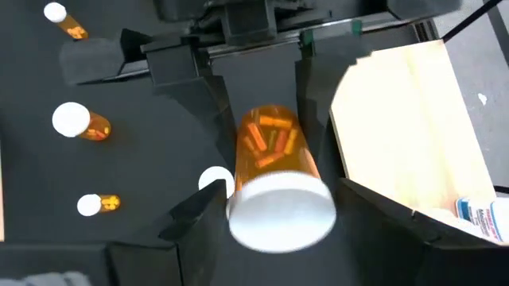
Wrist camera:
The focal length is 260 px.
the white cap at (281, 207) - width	1.7 inches
